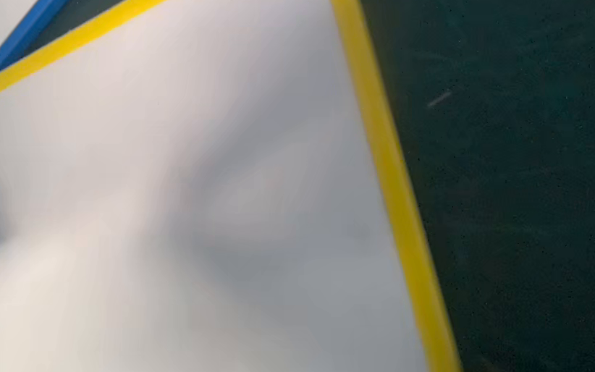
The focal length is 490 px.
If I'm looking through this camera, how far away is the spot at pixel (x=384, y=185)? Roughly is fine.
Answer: 11 cm
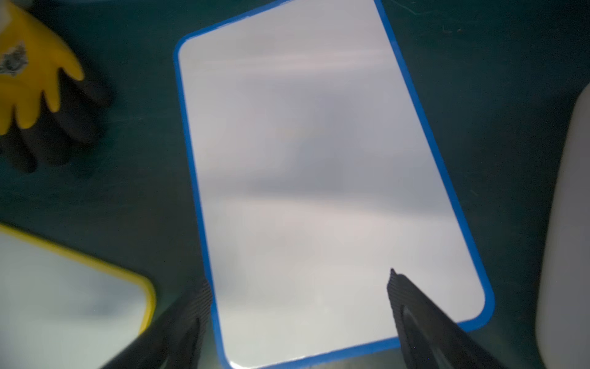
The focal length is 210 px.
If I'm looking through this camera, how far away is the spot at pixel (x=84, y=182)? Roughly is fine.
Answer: 21 cm
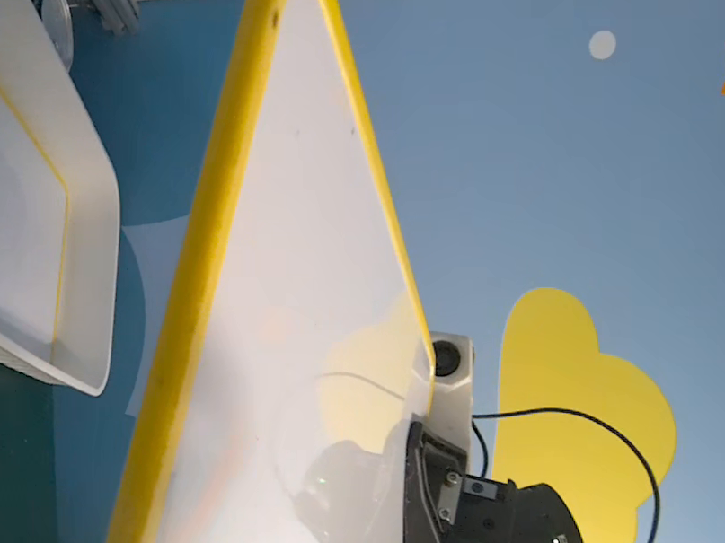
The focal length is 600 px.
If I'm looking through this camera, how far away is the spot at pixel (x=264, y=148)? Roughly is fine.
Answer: 11 cm
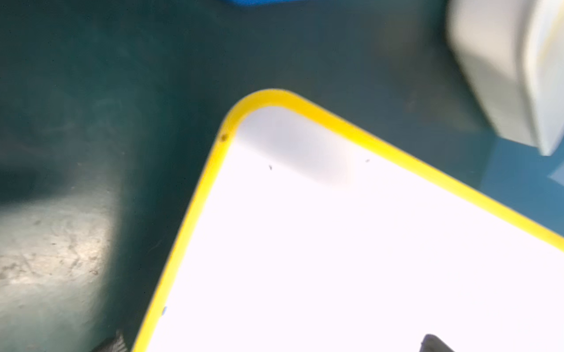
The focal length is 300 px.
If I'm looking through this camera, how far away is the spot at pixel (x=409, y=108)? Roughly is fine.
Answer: 27 cm
